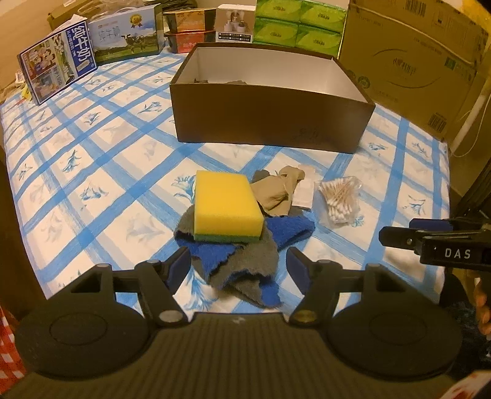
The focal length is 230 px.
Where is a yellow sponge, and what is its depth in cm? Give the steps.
Location: (227, 212)
Edges: (195, 205), (259, 207)
Size in pixels = sqrt((259 - 195)^2 + (207 - 205)^2) = 64 px
Physical size ≈ 6.8 cm
Distance from the camera = focal length * physical size / size in pixels = 230 * 6.8 / 64 = 24.4 cm
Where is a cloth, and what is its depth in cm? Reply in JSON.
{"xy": [273, 191], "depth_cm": 30.7}
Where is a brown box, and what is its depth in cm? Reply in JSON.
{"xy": [309, 106], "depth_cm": 33.1}
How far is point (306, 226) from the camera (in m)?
0.281
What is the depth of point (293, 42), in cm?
56.0
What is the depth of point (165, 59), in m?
0.671
